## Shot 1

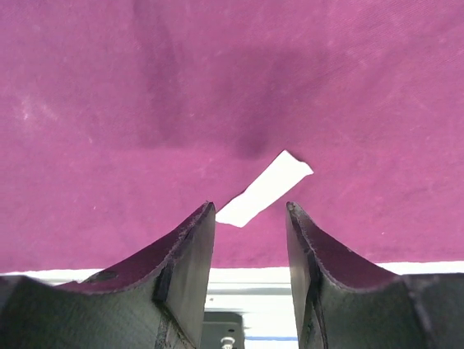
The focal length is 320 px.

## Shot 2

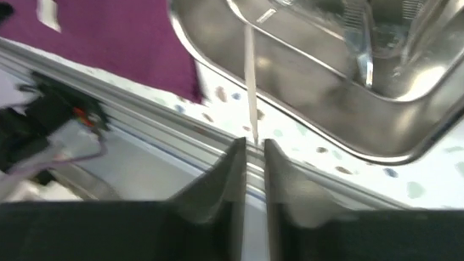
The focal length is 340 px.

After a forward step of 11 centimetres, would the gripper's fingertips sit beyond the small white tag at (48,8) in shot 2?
No.
